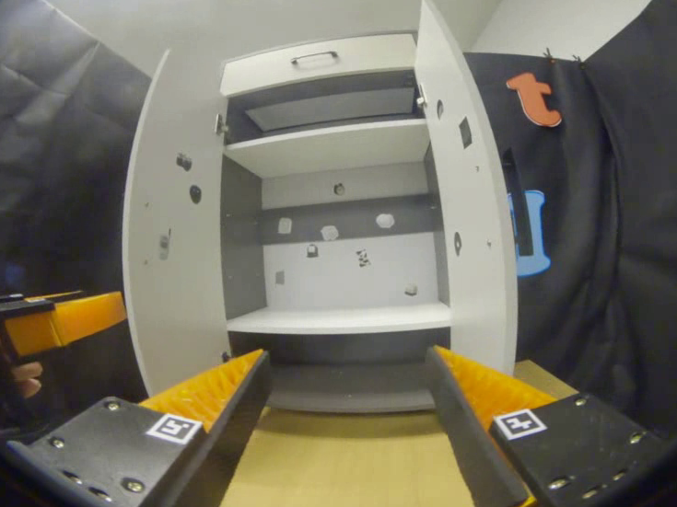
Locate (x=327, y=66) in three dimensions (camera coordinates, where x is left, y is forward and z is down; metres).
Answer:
(0.029, 0.553, -0.488)

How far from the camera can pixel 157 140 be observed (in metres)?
0.365

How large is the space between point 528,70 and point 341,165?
88.3cm

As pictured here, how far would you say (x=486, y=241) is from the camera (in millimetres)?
315

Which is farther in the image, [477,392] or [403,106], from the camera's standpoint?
[403,106]

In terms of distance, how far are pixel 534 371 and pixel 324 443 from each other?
0.714 metres

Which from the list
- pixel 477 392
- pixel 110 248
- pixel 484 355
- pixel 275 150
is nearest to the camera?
pixel 477 392

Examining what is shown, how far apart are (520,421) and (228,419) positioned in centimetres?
10.0

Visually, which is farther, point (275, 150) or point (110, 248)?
point (110, 248)

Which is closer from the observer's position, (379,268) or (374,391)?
(374,391)

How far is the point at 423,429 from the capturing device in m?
0.562

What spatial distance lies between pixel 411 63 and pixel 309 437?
100.7cm

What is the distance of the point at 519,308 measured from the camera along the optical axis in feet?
2.751

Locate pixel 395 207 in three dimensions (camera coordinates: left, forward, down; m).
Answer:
(-0.163, 0.818, -0.148)

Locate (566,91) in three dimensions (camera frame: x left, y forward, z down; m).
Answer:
(-0.871, 0.703, -0.680)

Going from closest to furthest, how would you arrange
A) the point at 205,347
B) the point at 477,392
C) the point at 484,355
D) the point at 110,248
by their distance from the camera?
1. the point at 477,392
2. the point at 484,355
3. the point at 205,347
4. the point at 110,248

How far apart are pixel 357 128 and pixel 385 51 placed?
9.76 inches

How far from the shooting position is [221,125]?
55.4 centimetres

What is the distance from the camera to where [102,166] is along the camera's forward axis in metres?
0.761

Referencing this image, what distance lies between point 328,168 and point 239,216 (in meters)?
0.302

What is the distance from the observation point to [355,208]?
83.3 cm

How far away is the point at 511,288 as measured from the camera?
10.52 inches

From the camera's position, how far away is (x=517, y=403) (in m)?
0.084
